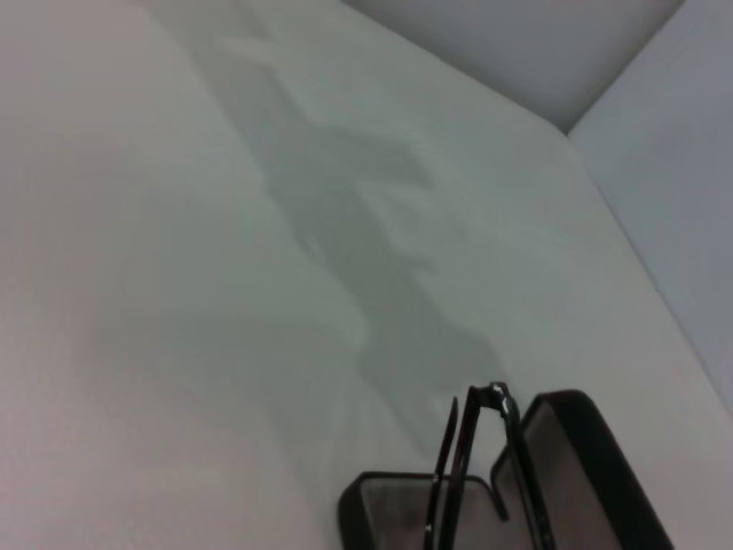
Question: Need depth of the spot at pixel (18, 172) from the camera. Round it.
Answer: 0.25 meters

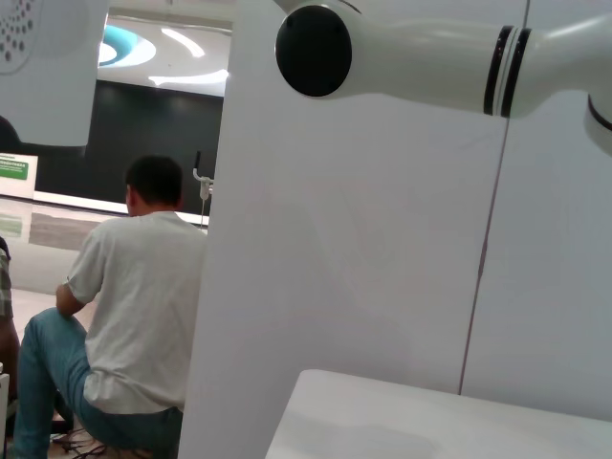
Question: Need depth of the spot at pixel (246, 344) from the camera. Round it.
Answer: 0.84 meters

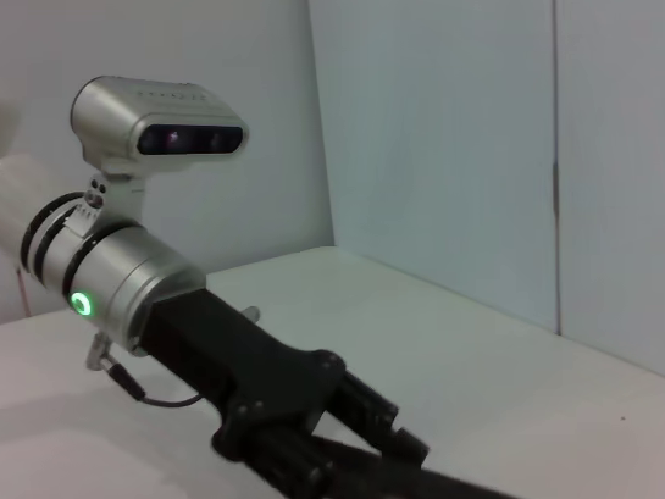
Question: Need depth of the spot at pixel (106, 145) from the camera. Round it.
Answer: 0.32 meters

